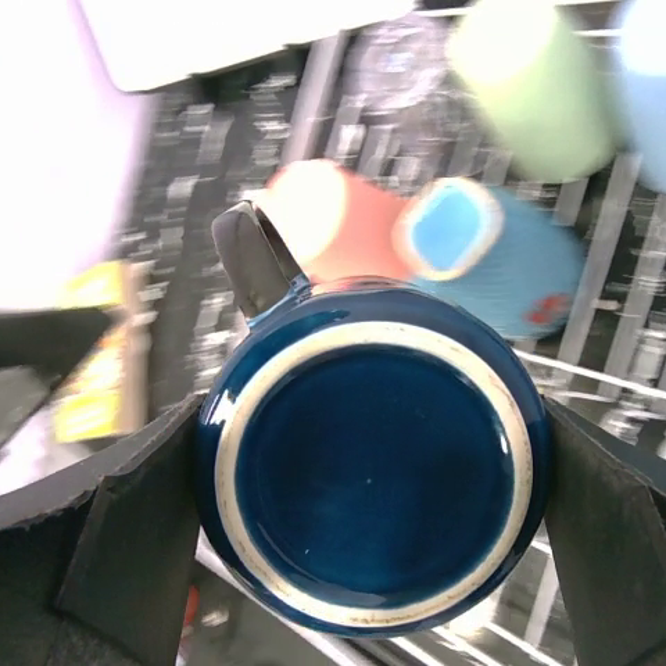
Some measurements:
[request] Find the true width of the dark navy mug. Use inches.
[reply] I'd say 3.1in.
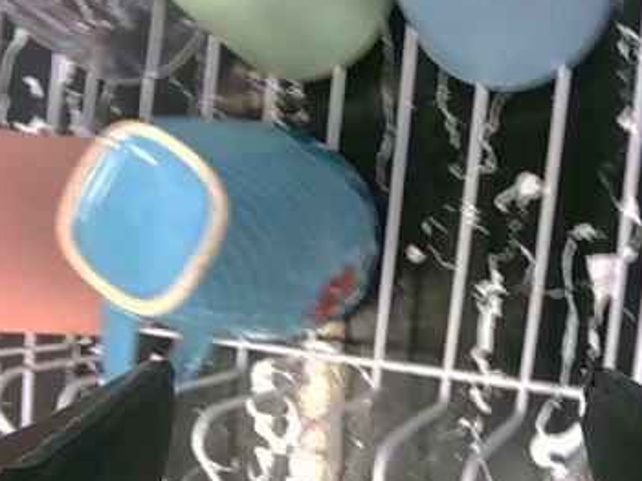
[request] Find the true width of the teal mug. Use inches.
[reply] I'd say 3.0in.
